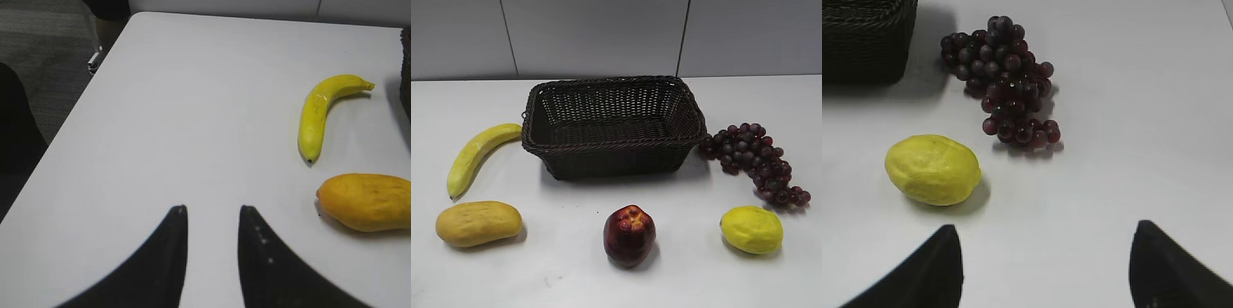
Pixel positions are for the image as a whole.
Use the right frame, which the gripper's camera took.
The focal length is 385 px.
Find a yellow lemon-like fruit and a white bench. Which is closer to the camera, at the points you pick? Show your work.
Yellow lemon-like fruit: at (934, 168), depth ≈ 34.8 cm
White bench: at (1177, 118), depth ≈ 48.6 cm
Compare the depths: 34.8 < 48.6
Closer: yellow lemon-like fruit
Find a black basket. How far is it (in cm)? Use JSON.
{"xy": [854, 40], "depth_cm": 41.4}
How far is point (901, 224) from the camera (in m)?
0.381
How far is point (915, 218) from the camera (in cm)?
38.4
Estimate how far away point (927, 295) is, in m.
0.089
